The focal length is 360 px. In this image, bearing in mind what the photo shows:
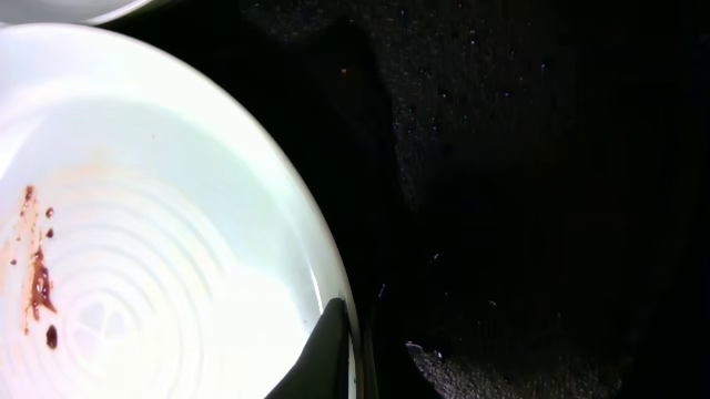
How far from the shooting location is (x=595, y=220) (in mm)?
85

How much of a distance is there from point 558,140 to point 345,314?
0.065 metres

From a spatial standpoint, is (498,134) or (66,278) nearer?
(498,134)

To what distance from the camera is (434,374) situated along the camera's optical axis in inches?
3.79

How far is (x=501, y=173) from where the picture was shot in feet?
0.290

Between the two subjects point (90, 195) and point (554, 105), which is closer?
point (554, 105)

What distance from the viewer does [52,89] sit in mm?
109

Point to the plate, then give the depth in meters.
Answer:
(166, 255), 0.105 meters

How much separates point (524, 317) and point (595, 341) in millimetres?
17

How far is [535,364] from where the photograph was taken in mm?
90

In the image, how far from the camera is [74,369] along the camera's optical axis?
11.8 cm

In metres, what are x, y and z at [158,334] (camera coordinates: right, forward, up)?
(-0.059, 0.109, -0.042)

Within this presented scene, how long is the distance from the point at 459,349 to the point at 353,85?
0.075 meters

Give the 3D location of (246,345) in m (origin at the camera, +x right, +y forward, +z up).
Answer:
(-0.030, 0.103, -0.042)

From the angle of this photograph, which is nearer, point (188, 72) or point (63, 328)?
point (188, 72)

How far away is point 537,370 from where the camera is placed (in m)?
0.090

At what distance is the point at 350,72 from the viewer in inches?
3.74
